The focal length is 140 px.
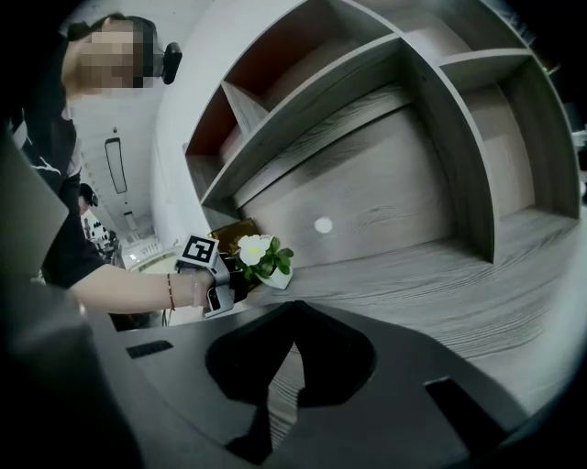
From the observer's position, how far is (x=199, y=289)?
20.9 centimetres

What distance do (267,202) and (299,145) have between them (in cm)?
19.8

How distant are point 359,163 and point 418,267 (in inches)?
9.13

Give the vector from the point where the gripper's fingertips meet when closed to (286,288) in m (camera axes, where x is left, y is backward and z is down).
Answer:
(0.013, -0.245, 0.092)

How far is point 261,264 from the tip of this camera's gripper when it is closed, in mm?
177

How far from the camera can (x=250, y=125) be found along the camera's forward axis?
24.1 cm

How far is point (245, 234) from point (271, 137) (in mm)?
308

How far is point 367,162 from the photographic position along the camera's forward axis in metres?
0.251

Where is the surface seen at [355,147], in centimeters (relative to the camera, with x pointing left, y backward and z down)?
(-12.8, -25.1, -18.2)

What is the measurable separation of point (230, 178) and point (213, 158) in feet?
0.862

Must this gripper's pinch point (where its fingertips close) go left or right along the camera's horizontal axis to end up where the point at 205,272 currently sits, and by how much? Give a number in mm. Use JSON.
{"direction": "left", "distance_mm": 153}

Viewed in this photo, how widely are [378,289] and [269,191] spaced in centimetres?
37.2

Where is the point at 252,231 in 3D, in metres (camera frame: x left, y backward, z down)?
(0.145, -0.473, -0.008)

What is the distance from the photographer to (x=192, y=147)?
37.8cm

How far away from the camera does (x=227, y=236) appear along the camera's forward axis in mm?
408

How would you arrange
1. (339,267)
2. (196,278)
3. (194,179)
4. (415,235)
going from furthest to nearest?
(194,179) > (339,267) > (415,235) > (196,278)

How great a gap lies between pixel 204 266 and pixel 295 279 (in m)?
0.238

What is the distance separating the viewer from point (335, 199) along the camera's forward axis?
316 millimetres

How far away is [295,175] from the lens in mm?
345

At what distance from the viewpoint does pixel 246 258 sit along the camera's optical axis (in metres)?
0.259

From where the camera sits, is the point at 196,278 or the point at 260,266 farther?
the point at 260,266

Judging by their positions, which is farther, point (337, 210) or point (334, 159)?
point (337, 210)

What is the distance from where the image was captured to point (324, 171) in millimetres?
306

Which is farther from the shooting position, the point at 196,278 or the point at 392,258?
the point at 392,258

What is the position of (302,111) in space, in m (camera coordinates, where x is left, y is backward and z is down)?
(-0.014, -0.200, -0.219)

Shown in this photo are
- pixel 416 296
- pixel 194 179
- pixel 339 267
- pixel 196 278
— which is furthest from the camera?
pixel 194 179

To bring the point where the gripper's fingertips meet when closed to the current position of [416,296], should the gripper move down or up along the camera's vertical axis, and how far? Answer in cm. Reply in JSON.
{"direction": "down", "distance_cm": 3.3}
